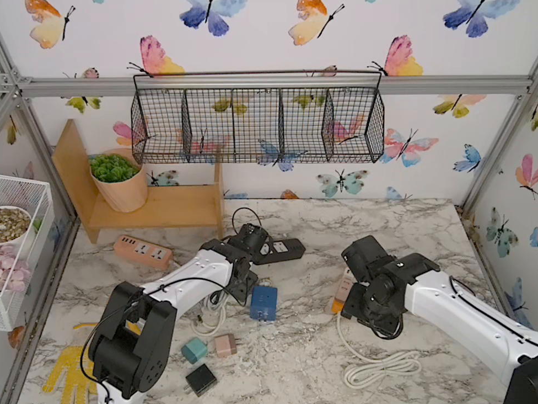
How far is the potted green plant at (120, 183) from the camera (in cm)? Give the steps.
Edge pixels: (95, 183), (146, 183)
True span ≈ 12.3 cm
Span in the image = 146 − 95 = 51 px
Focal length ≈ 420 px
Distance from the camera = focal length × true span ÷ span in the image = 420 × 12.3 ÷ 51 = 101.3 cm
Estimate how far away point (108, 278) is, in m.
1.072
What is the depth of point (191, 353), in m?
0.920
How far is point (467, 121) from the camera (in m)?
1.037
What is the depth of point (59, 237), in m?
1.226
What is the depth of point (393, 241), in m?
1.154
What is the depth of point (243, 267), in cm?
74.2
